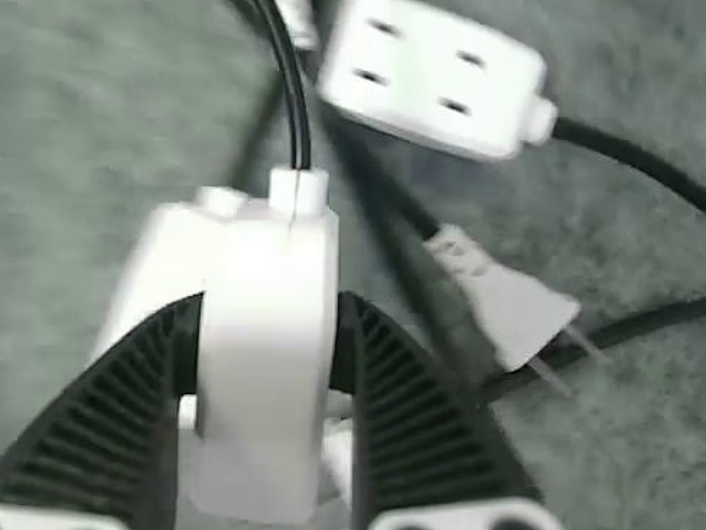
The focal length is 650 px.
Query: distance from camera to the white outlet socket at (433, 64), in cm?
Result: 15.9 cm.
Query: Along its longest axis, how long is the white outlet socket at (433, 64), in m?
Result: 0.061 m.
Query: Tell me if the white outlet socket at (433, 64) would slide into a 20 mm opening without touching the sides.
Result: No.
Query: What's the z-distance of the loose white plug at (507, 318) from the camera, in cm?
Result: 17.0 cm.
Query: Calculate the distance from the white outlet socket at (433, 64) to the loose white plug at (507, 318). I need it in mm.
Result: 68 mm.
